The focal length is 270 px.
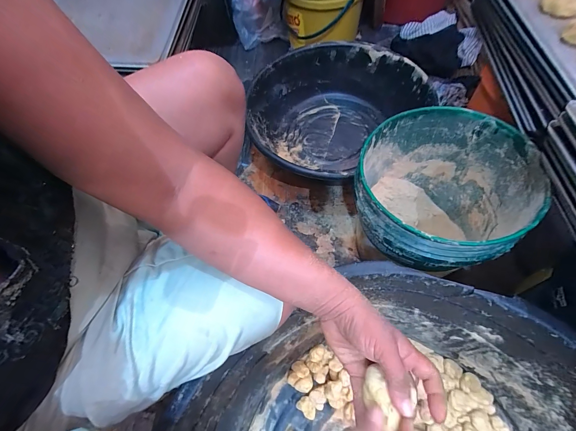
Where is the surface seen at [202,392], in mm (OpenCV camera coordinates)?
(-120, 249, 375)

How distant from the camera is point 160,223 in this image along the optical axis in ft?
0.883

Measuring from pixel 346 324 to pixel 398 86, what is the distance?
86.5 centimetres

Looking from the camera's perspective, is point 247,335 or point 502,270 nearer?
point 247,335

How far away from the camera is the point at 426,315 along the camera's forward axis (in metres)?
0.489

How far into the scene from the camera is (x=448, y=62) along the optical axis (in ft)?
3.273

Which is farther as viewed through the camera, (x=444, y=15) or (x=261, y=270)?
(x=444, y=15)

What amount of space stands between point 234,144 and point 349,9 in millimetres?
612

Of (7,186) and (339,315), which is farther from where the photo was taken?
(339,315)

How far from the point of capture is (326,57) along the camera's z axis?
946 mm

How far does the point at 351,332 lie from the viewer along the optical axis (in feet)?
0.884

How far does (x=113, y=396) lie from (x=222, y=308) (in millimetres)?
151

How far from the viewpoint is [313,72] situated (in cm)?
97.3

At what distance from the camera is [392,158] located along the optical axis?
62.1cm

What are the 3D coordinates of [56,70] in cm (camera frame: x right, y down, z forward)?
(-14.7, -9.2, 17.0)

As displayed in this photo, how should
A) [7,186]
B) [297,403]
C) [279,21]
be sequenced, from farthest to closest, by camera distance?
[279,21], [297,403], [7,186]

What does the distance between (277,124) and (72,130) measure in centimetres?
83.9

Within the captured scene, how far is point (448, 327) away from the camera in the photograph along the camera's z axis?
1.597 ft

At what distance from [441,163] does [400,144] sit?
10.9 cm

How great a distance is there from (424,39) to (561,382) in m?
1.105

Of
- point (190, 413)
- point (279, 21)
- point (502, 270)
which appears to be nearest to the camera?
point (190, 413)

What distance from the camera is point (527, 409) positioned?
46.0 centimetres

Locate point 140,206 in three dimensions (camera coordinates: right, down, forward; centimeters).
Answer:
(-13.8, -0.8, 25.1)
